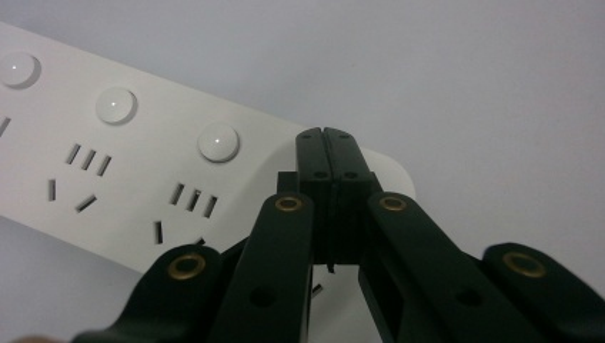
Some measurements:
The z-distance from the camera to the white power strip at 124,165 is 112 millimetres.
